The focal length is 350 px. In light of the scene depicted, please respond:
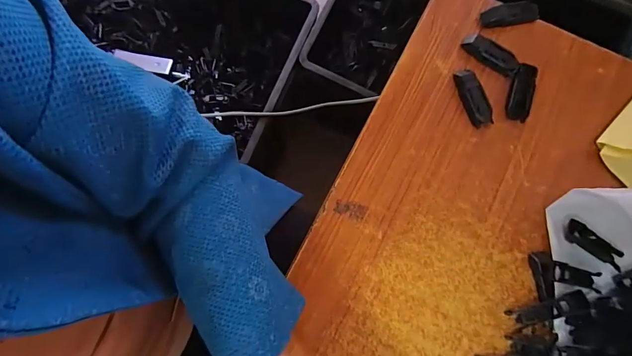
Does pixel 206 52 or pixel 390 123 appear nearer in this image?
pixel 390 123

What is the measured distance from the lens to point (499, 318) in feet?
1.118

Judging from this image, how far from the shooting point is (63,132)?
18.2 centimetres

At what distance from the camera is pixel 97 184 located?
214 millimetres

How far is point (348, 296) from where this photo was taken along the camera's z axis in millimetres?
345

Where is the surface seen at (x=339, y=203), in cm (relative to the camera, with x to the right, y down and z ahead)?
(2.5, 2.6, 36.4)

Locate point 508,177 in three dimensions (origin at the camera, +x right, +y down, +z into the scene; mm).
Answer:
(205, 0, 369)

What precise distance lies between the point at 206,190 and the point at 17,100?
121 millimetres

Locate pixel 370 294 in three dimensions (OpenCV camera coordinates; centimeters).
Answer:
(5.4, 11.6, 34.5)

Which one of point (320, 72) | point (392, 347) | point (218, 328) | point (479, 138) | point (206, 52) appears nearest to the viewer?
point (218, 328)

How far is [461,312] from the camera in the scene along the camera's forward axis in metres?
0.342

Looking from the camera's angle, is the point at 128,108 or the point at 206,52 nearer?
the point at 128,108

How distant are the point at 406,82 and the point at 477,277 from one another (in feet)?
0.725

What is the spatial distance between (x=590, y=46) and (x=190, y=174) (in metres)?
0.457

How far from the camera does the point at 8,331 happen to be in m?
0.146

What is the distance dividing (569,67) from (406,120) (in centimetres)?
20.2

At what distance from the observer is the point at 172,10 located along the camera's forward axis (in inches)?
32.73

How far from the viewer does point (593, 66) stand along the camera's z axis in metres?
0.395

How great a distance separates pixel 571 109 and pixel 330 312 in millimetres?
349

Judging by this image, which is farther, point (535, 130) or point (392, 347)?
point (535, 130)

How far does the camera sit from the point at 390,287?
347 millimetres

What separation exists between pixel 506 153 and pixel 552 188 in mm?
59

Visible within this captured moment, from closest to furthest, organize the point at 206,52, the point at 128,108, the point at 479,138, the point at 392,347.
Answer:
the point at 128,108 → the point at 392,347 → the point at 479,138 → the point at 206,52
